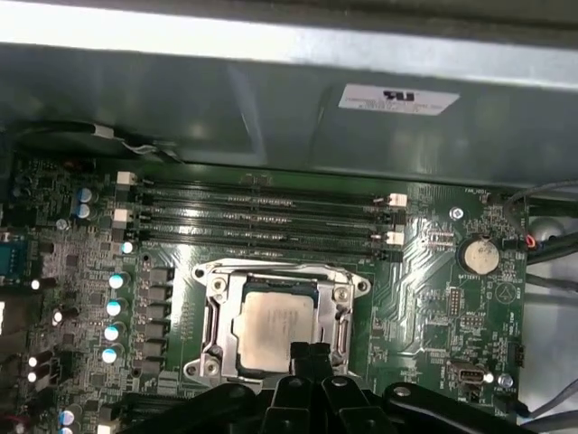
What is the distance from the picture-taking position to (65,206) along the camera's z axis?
20.7 cm

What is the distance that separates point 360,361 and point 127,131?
174 millimetres

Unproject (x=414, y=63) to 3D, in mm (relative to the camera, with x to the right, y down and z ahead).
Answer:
(22, -27, 61)

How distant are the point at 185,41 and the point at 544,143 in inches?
4.93

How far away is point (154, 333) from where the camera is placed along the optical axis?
0.20m

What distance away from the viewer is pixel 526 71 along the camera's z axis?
0.200 feet

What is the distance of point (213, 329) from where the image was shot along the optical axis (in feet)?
0.66

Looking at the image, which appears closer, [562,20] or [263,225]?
[562,20]

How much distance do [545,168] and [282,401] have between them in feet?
0.50

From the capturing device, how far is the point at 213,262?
20.6 cm

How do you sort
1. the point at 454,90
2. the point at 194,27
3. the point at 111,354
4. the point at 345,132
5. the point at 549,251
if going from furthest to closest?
1. the point at 549,251
2. the point at 111,354
3. the point at 345,132
4. the point at 454,90
5. the point at 194,27

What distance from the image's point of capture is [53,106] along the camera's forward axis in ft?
0.44

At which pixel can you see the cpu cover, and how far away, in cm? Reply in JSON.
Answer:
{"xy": [341, 313], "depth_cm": 20.1}

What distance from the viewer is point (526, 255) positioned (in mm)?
209

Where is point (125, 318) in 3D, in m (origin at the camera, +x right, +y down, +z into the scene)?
(-0.092, 0.056, 0.205)

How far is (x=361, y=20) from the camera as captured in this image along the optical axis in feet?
0.20

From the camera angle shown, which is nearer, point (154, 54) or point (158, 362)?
point (154, 54)
